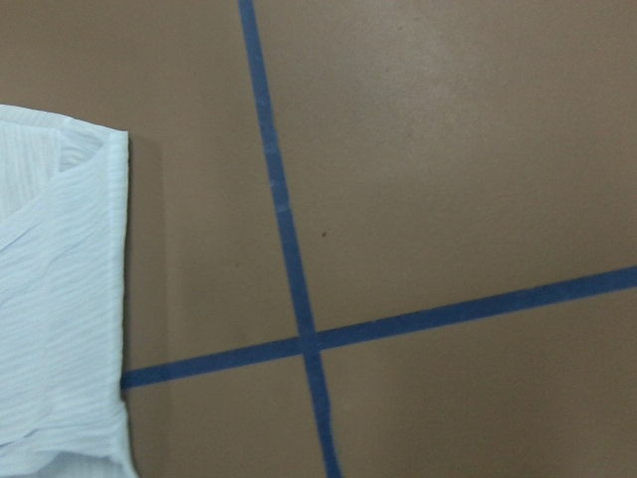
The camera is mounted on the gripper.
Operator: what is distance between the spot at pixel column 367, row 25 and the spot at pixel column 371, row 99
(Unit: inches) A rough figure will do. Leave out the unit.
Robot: 2
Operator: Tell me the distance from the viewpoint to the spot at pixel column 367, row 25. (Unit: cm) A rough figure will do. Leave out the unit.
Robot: 28
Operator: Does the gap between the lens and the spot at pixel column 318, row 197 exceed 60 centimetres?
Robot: no
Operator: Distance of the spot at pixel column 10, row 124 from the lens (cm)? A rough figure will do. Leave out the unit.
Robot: 32
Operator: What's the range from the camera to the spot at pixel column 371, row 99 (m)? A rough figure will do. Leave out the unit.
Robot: 0.27
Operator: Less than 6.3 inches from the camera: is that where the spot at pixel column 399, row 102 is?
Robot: no
